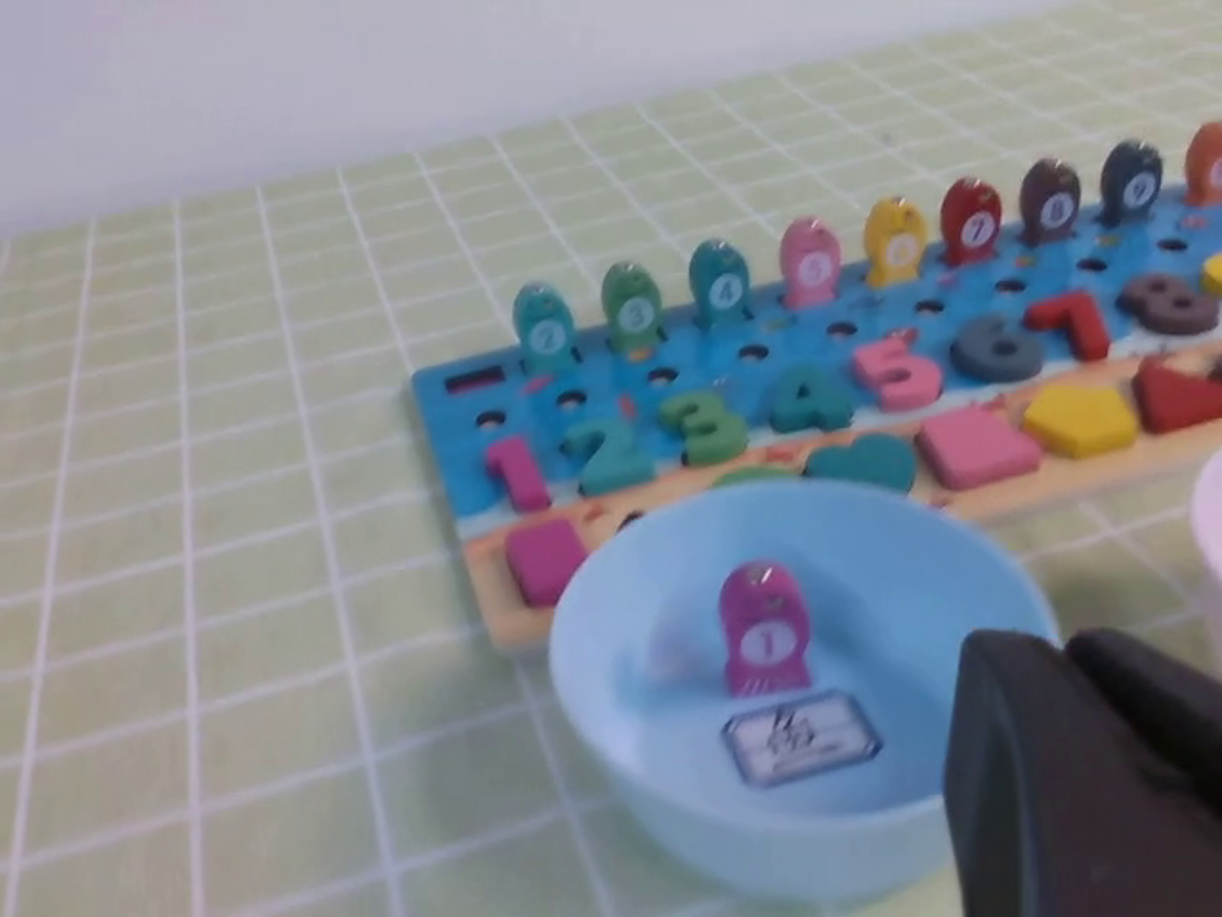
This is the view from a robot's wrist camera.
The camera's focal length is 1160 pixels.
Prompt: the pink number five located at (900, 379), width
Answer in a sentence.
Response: The width across the pink number five located at (900, 379) works out to 0.025 meters.

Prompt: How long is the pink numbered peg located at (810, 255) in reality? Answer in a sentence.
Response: The span of the pink numbered peg located at (810, 255) along its longest direction is 0.037 meters.

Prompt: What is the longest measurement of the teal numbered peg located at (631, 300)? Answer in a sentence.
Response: The longest side of the teal numbered peg located at (631, 300) is approximately 0.037 meters.

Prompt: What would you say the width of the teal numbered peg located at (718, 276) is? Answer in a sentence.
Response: The width across the teal numbered peg located at (718, 276) works out to 0.024 meters.

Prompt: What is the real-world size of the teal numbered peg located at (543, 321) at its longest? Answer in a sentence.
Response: End to end, the teal numbered peg located at (543, 321) spans about 0.037 meters.

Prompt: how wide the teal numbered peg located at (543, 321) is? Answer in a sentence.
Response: Width-wise, the teal numbered peg located at (543, 321) comes in at 0.024 meters.

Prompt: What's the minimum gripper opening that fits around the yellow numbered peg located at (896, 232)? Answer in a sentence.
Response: The yellow numbered peg located at (896, 232) is roughly 0.026 meters across.

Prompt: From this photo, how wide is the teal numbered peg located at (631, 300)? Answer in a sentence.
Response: For the teal numbered peg located at (631, 300), the width is 0.022 meters.

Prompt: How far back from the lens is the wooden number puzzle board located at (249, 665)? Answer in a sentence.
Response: Measured from the camera, the wooden number puzzle board located at (249, 665) is 0.359 meters away.

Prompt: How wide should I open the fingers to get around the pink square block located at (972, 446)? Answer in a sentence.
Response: A grasp on the pink square block located at (972, 446) requires a jaw opening of about 0.034 meters.

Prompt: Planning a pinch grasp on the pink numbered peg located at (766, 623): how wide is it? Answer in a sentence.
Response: The breadth of the pink numbered peg located at (766, 623) is about 0.023 meters.

